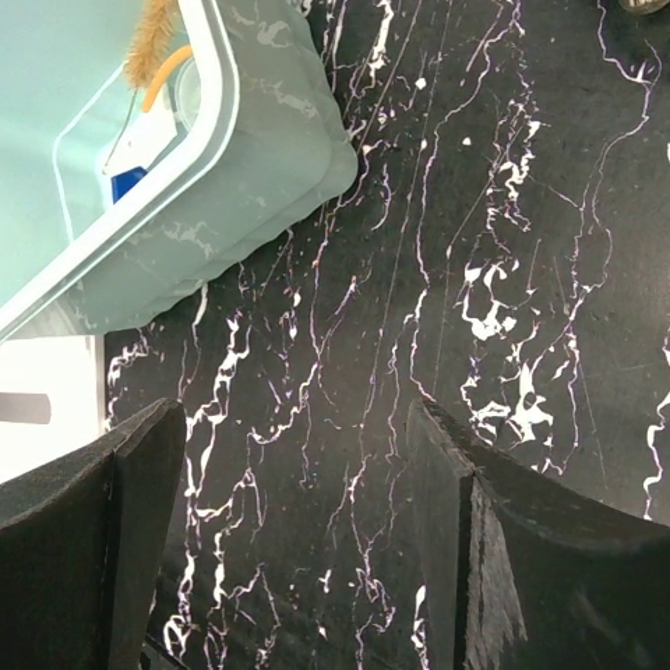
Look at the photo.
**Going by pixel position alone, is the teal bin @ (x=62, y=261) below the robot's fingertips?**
No.

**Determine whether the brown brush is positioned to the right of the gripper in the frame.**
No.

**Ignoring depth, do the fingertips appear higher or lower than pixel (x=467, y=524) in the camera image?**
Higher.

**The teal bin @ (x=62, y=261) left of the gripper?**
Yes.

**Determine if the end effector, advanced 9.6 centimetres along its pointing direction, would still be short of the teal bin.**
Yes.

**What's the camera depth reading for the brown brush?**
40.7 centimetres.

